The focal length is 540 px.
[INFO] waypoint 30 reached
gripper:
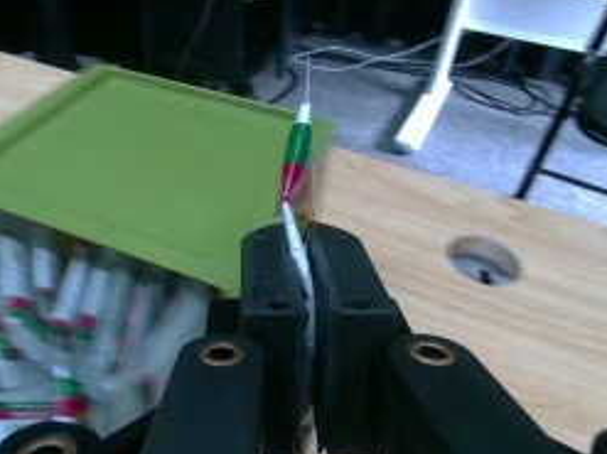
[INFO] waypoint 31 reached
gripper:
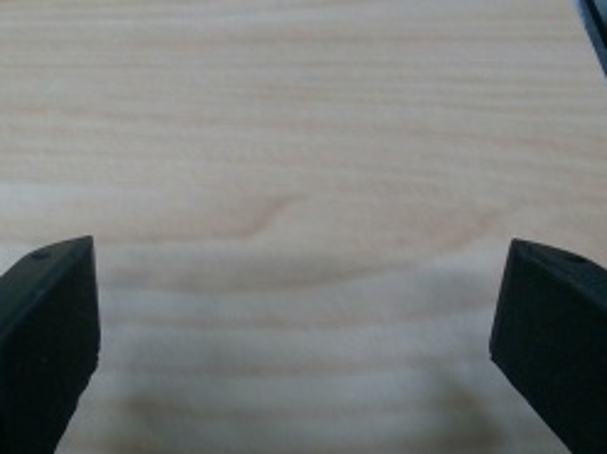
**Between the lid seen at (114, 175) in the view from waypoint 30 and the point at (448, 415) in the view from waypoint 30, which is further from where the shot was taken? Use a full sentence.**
Comparing the lid seen at (114, 175) in the view from waypoint 30 and the point at (448, 415) in the view from waypoint 30, the more distant object is the lid seen at (114, 175) in the view from waypoint 30.

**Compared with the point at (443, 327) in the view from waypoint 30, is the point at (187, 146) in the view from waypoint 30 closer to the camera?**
yes

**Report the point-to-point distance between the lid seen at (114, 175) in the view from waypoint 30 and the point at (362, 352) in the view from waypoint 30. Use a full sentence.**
The lid seen at (114, 175) in the view from waypoint 30 and the point at (362, 352) in the view from waypoint 30 are 17.0 centimeters apart.

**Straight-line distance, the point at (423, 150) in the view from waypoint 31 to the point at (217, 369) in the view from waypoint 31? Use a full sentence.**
The distance from the point at (423, 150) in the view from waypoint 31 to the point at (217, 369) in the view from waypoint 31 is 8.2 centimeters.

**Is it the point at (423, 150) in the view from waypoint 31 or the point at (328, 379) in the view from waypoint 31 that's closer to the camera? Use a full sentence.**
Between the point at (423, 150) in the view from waypoint 31 and the point at (328, 379) in the view from waypoint 31, the lens is nearest to the point at (328, 379) in the view from waypoint 31.

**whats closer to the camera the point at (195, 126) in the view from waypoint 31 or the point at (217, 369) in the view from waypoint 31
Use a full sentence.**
For the point at (195, 126) in the view from waypoint 31 versus the point at (217, 369) in the view from waypoint 31, closer to the camera is the point at (217, 369) in the view from waypoint 31.

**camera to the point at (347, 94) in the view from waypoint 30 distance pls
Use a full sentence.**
The point at (347, 94) in the view from waypoint 30 has a depth from the camera of 184.1 centimeters.

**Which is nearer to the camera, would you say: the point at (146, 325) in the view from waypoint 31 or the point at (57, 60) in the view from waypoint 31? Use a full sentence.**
Comparing the point at (146, 325) in the view from waypoint 31 and the point at (57, 60) in the view from waypoint 31, the smaller distance from the camera belongs to the point at (146, 325) in the view from waypoint 31.

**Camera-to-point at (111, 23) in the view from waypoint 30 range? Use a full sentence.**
The point at (111, 23) in the view from waypoint 30 appears at a camera distance of 159.4 centimeters.

